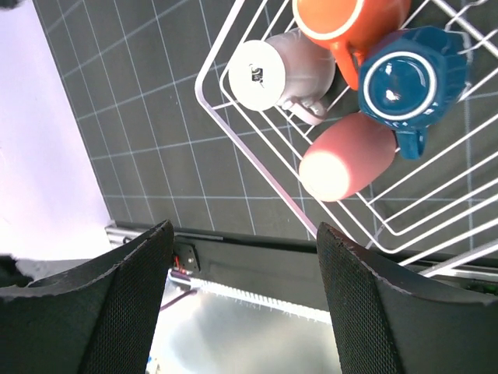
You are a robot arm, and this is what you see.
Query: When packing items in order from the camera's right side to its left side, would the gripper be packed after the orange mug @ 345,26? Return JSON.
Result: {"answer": "yes"}
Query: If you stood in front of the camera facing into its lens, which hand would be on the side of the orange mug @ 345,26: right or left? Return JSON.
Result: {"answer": "left"}
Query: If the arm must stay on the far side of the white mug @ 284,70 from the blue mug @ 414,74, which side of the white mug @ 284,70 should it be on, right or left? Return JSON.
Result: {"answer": "left"}
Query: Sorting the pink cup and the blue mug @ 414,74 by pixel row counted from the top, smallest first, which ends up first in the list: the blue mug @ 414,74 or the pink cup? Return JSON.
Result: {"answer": "the blue mug"}
